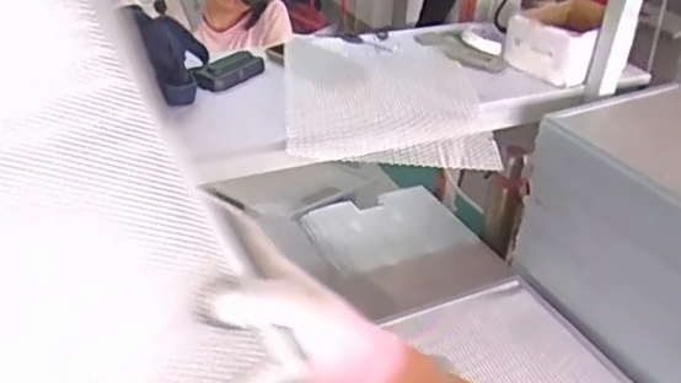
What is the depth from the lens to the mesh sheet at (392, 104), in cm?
99.3
